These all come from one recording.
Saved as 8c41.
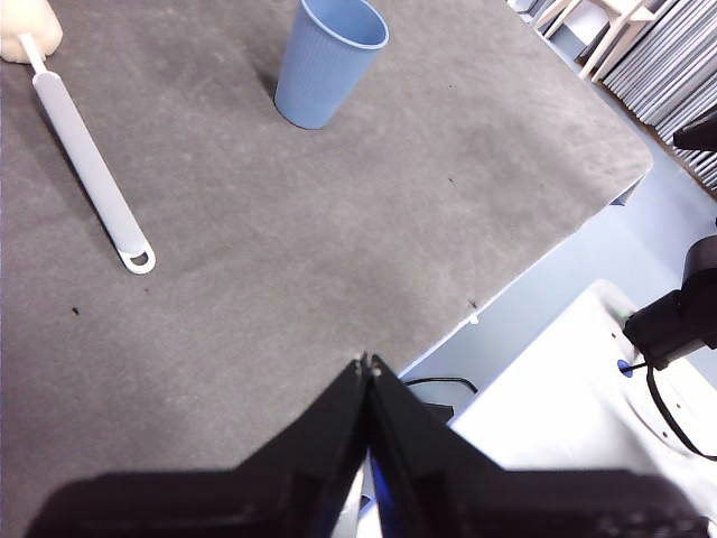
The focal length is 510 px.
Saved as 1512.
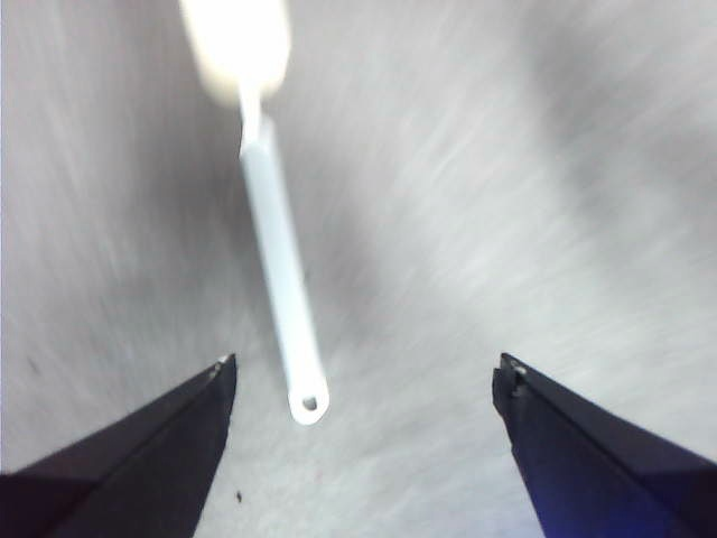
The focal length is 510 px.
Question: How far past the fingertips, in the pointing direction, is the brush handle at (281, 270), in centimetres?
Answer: 15.3 centimeters

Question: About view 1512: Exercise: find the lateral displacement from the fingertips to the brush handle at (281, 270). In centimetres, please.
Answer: Left by 4.8 centimeters

